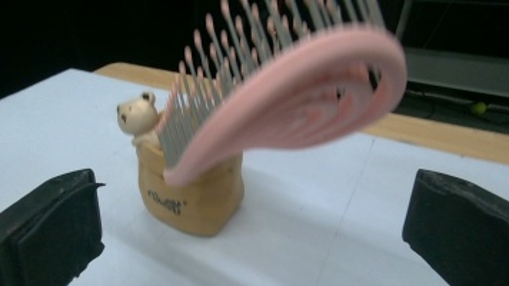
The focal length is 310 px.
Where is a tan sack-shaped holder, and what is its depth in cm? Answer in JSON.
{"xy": [198, 206], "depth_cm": 21.7}
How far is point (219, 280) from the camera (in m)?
0.21
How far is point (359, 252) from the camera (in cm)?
22.0
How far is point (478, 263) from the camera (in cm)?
6.9
